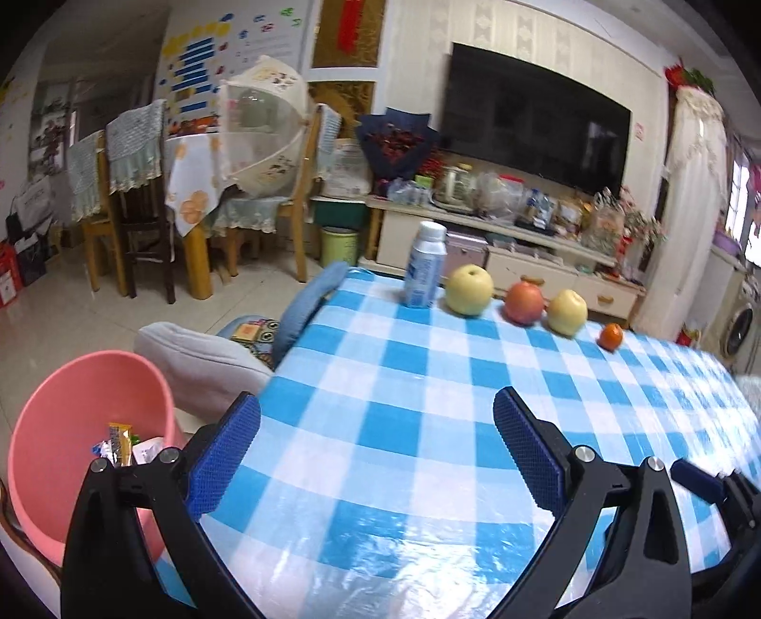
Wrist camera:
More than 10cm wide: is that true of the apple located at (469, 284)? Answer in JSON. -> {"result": false}
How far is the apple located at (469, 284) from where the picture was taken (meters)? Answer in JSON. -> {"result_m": 0.439}
